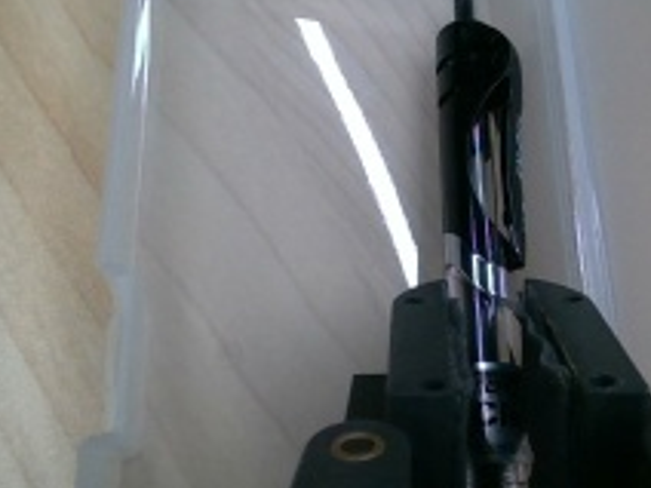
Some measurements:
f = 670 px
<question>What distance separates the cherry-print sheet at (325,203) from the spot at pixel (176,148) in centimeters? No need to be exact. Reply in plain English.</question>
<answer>I'd need a view that shows the cherry-print sheet, and this one doesn't.</answer>
